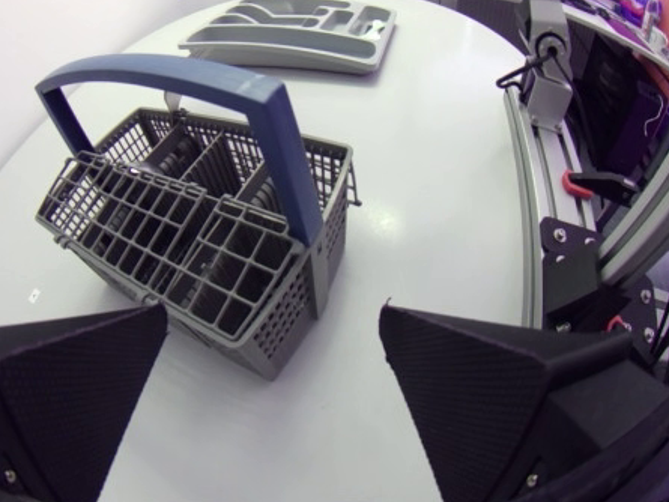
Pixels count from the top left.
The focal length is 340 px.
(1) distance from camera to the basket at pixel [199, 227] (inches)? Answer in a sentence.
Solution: From where the picture was taken, the basket at pixel [199, 227] is about 8.2 inches away.
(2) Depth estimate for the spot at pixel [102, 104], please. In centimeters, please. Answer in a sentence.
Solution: The z-distance from the camera to the spot at pixel [102, 104] is 49.7 centimeters.
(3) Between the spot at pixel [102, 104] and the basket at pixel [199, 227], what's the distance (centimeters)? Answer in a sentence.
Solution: The actual distance between the spot at pixel [102, 104] and the basket at pixel [199, 227] is close to 52.4 centimeters.
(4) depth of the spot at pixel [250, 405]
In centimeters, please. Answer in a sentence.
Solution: The depth of the spot at pixel [250, 405] is 24.5 centimeters.
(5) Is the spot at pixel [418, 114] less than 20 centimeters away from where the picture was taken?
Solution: no
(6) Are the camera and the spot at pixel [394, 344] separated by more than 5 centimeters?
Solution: yes
